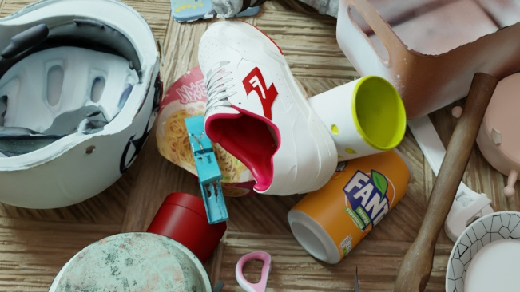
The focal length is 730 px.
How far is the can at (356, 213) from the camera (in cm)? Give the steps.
Edges: (301, 246), (401, 156)
Actual size ~ 15.4 cm
Apparent size = sqrt((401 - 301)**2 + (246 - 156)**2) = 135 px
Distance = focal length * actual size / apparent size = 730 * 15.4 / 135 = 83.3 cm
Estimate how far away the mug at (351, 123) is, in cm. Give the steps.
Edges: (328, 132), (403, 102)
Actual size ~ 8.9 cm
Apparent size = sqrt((403 - 328)**2 + (132 - 102)**2) = 81 px
Distance = focal length * actual size / apparent size = 730 * 8.9 / 81 = 80.2 cm
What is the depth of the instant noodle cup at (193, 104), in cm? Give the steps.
Edges: (184, 73), (245, 196)
Actual size ~ 16.6 cm
Apparent size = sqrt((245 - 184)**2 + (196 - 73)**2) = 137 px
Distance = focal length * actual size / apparent size = 730 * 16.6 / 137 = 88.5 cm
